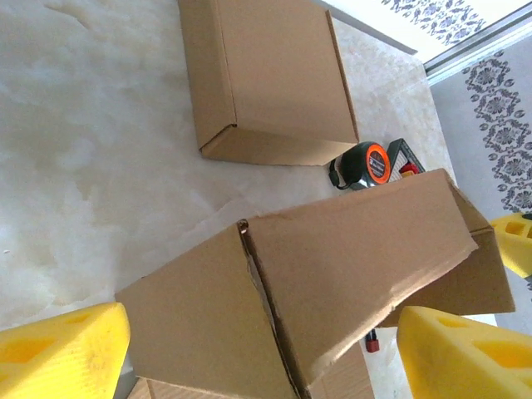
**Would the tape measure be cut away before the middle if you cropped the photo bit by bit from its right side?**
Yes.

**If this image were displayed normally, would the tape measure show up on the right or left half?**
Right.

